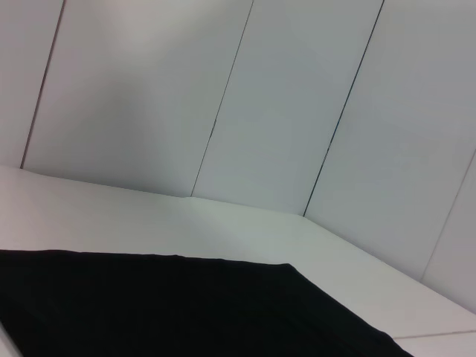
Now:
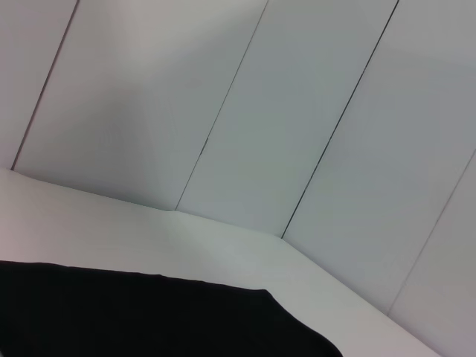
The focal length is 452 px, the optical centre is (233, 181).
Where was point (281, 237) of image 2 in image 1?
[303, 215]
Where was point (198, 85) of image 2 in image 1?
[200, 66]
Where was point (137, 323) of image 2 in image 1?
[154, 300]
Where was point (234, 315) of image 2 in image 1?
[256, 289]
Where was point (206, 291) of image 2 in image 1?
[225, 268]
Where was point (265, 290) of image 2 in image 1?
[289, 264]
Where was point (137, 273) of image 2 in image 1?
[153, 255]
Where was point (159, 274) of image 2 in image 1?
[176, 255]
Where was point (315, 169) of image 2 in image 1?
[330, 142]
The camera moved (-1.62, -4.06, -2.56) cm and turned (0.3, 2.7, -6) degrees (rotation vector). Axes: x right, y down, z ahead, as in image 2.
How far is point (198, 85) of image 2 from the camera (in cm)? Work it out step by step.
Same point in image 1: (200, 66)
Lens distortion: small
With the camera's turn undone = (200, 66) rotated by (-0.3, -2.7, 6) degrees = (191, 64)
Shift in y = 64 - 85 = -21 px
Pixels from centre = 64 - 181 = -117 px
Depth = (focal length · move down - pixels from centre · move ahead) / shift = (452 · (-4.06) - (-117) · (-2.56)) / (-21) = (-1835.12 - 299.52) / (-21) = -2134.64 / (-21) = 101.6 cm
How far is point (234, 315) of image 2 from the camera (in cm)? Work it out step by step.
Same point in image 1: (256, 289)
Lens distortion: small
With the camera's turn undone = (256, 289) rotated by (-0.3, -2.7, 6) degrees = (223, 292)
Shift in y = 292 - 315 = -23 px
Pixels from centre = 292 - 181 = 111 px
Depth = (focal length · move down - pixels from centre · move ahead) / shift = (452 · (-4.06) - 111 · (-2.56)) / (-23) = (-1835.12 - (-284.16)) / (-23) = -1550.96 / (-23) = 67.4 cm
